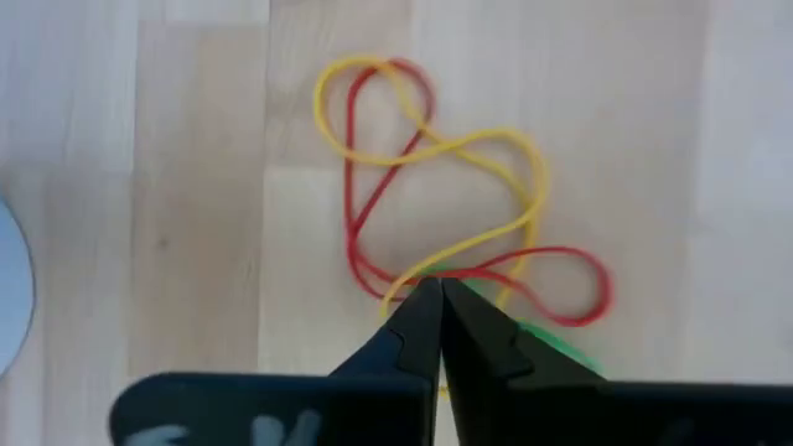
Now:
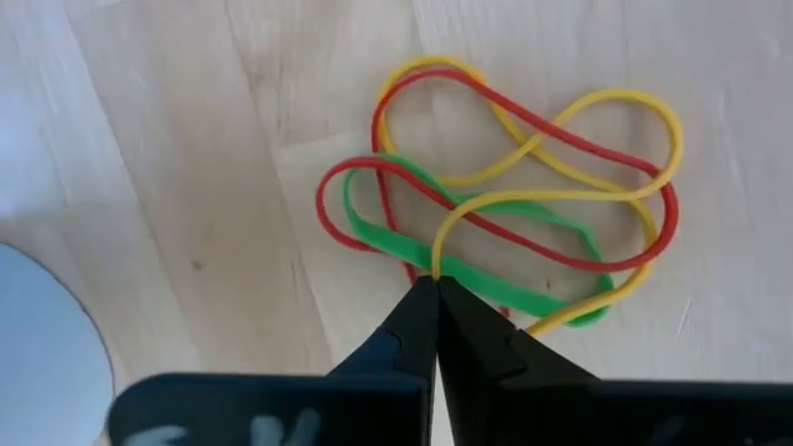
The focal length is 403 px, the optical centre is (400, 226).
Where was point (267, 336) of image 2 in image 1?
[202, 324]
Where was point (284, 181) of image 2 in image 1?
[267, 193]
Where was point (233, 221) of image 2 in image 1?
[211, 214]
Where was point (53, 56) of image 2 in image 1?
[112, 45]
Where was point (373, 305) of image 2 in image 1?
[308, 317]
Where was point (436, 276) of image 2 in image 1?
on the gripper
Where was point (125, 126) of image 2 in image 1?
[149, 114]
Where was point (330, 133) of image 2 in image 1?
[317, 166]
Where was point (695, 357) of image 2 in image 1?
hidden
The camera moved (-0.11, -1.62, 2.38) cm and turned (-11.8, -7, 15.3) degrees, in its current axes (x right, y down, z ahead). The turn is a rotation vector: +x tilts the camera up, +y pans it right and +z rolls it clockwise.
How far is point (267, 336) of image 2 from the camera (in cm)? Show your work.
Match in image 1: (202, 324)
Lens distortion: small
Without the rotation = (202, 324) rotated by (11.8, 7, -15.3) degrees = (285, 276)
Disparity in y = 276 − 336 = -60 px
Pixels from centre = 276 − 226 = 50 px
Depth = (focal length × move down − pixels from centre × move ahead) / disparity = (403 × (-1.62) − 50 × 2.38) / (-60) = (-652.86 − 119) / (-60) = -771.86 / (-60) = 12.9 cm
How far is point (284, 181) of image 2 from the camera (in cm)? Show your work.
Match in image 1: (267, 193)
Lens distortion: small
Without the rotation = (267, 193) rotated by (11.8, 7, -15.3) degrees = (301, 141)
Disparity in y = 141 − 181 = -40 px
Pixels from centre = 141 − 226 = -85 px
Depth = (focal length × move down − pixels from centre × move ahead) / disparity = (403 × (-1.62) − (-85) × 2.38) / (-40) = (-652.86 − (-202.3)) / (-40) = -450.56 / (-40) = 11.3 cm
